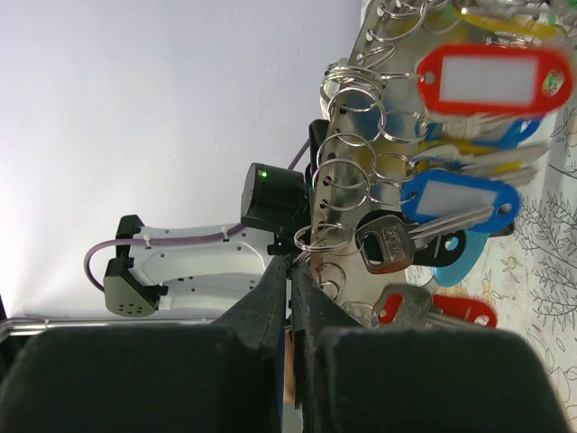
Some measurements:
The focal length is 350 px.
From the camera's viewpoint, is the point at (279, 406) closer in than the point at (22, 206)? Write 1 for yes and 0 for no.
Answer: 1
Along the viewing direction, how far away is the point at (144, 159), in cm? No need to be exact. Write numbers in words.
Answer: Eighty-one centimetres
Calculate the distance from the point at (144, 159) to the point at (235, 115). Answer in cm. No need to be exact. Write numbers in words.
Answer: Twenty-three centimetres
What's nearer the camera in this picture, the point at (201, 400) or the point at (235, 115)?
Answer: The point at (201, 400)
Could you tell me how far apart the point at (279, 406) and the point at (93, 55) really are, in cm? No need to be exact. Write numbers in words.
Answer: Eighty-seven centimetres
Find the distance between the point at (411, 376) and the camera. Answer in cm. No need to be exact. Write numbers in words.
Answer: Three centimetres
